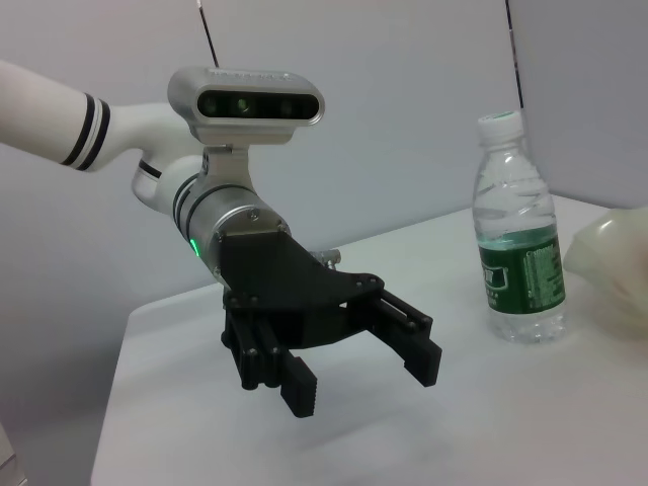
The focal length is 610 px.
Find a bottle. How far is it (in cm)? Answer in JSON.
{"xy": [518, 244], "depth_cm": 46.2}
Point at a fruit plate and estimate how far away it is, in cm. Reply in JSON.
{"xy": [613, 263], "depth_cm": 52.6}
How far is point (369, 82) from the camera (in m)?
0.840
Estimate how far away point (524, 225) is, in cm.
46.0
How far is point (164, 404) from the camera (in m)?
0.534
